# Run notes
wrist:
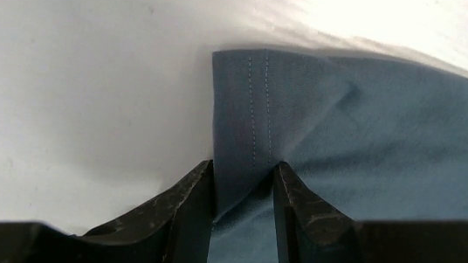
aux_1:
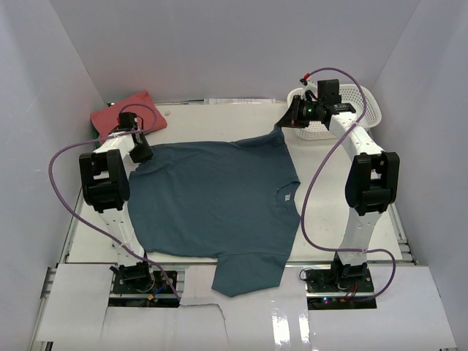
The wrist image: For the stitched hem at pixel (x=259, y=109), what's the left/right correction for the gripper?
Right: 7mm

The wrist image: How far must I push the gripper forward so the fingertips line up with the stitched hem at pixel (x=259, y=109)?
10mm

